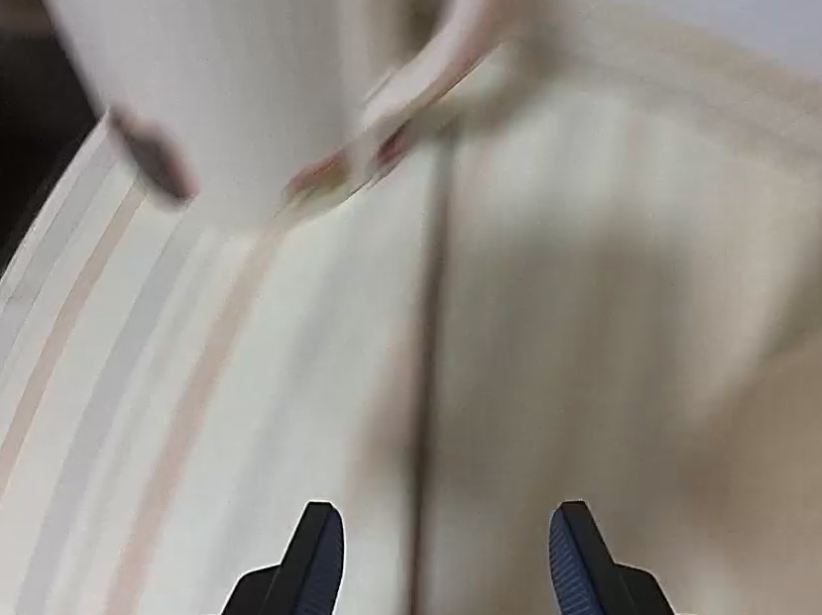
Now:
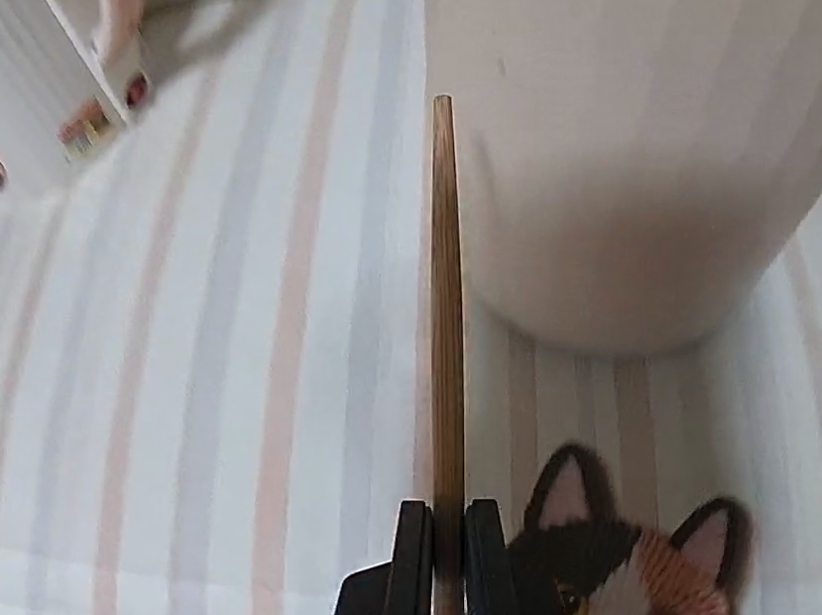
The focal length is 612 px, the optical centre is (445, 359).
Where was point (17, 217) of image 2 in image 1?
[190, 246]
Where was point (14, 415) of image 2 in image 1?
[164, 524]
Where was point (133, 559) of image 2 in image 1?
out of view
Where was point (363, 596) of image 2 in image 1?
on the gripper
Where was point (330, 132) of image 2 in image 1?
[614, 312]
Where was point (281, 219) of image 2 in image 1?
[547, 410]
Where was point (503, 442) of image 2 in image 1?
out of view
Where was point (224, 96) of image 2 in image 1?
[494, 200]
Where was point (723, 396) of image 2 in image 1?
out of view
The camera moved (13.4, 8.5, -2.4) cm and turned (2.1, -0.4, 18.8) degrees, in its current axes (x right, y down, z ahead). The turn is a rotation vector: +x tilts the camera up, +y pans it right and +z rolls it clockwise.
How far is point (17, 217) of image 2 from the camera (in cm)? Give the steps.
In image 1: (190, 246)
Lens distortion: too large to triangulate
Depth by eye: about 30.5 cm
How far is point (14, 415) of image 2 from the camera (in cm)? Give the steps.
In image 1: (164, 524)
Lens distortion: too large to triangulate
Depth by eye: about 25.7 cm
